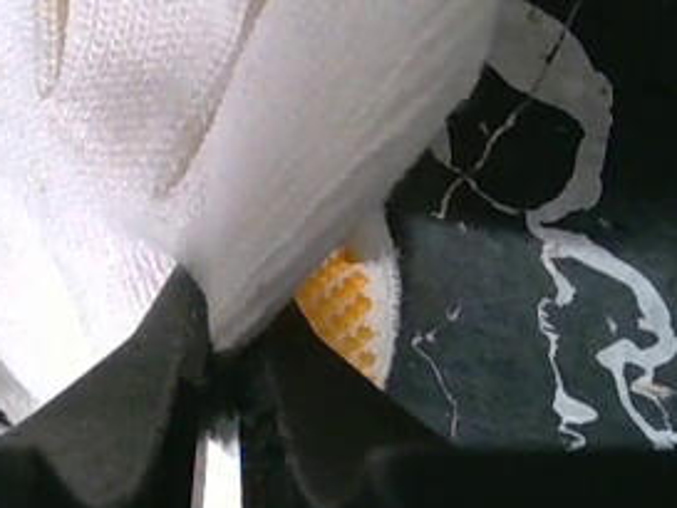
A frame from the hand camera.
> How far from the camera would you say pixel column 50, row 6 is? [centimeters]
Close to 12.6 cm.
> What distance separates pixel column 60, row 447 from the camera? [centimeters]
7.6 cm from the camera.
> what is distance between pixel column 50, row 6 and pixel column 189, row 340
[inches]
Somewhere around 2.1 in.
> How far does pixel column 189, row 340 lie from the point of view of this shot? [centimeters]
It's roughly 10.6 cm from the lens.
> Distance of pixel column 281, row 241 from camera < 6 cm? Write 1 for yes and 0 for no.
0
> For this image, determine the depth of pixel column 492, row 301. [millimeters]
152 mm, roughly.
